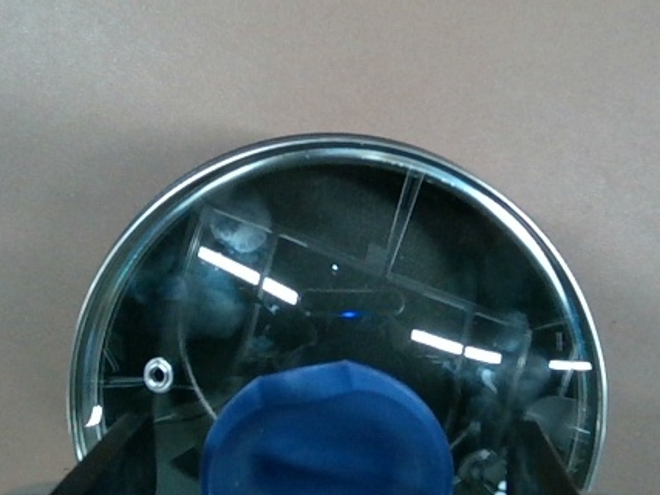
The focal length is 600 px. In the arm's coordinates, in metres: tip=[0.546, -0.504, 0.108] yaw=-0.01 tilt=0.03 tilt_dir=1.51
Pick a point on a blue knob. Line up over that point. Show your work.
Blue knob: at (328, 475)
Going straight down, the gripper lands at: (332, 454)
Gap right in the picture ≈ 0.000 m
Gap up in the picture ≈ 0.003 m
Picture right, in the arm's axes = (cos(yaw), sin(yaw)) = (cos(-0.01), sin(-0.01)) = (1.000, -0.010)
Picture up, in the arm's axes = (-sin(yaw), cos(yaw)) = (0.010, 1.000)
Move = gap right · picture right + gap up · picture up = 0.000 · (1.000, -0.010) + 0.003 · (0.010, 1.000) = (0.000, 0.003) m
New position = tip + move = (0.546, -0.504) + (0.000, 0.003) = (0.546, -0.501) m
Length of the move = √(0.000² + 0.003²) = 0.003 m
Already lined up (within 0.02 m)? 0.003 < 0.02, so yes
